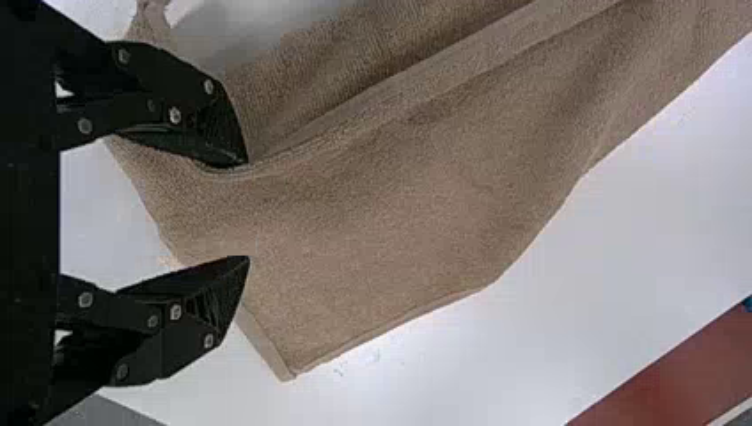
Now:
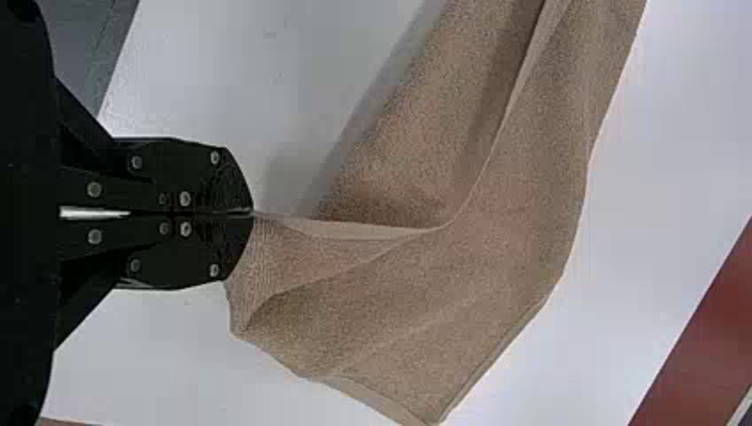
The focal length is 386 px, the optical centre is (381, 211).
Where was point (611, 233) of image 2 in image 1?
[527, 315]
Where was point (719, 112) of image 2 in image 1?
[683, 242]
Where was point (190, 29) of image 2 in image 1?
out of view
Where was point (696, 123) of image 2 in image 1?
[656, 244]
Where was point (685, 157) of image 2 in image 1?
[632, 272]
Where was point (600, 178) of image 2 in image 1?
[537, 260]
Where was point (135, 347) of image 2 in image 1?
out of view
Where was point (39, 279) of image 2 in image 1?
on the gripper
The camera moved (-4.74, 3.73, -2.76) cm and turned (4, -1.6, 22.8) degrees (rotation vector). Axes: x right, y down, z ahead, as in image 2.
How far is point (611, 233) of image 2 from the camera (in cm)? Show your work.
Same point in image 1: (527, 315)
Lens distortion: small
Without the rotation = (527, 315) rotated by (-4, 1.6, -22.8) degrees = (577, 276)
Parallax in y = 276 − 233 = 43 px
Pixels from centre = 276 − 211 = 65 px
Depth = (focal length × move down − pixels from centre × move ahead) / parallax = (386 × 3.73 − 65 × (-2.76)) / 43 = (1439.78 − (-179.4)) / 43 = 1619.18 / 43 = 37.7 cm
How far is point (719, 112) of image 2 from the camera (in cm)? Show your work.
Same point in image 1: (683, 242)
Lens distortion: small
Without the rotation = (683, 242) rotated by (-4, 1.6, -22.8) degrees = (693, 145)
Parallax in y = 145 − 112 = 33 px
Pixels from centre = 145 − 211 = -66 px
Depth = (focal length × move down − pixels from centre × move ahead) / parallax = (386 × 3.73 − (-66) × (-2.76)) / 33 = (1439.78 − 182.16) / 33 = 1257.62 / 33 = 38.1 cm
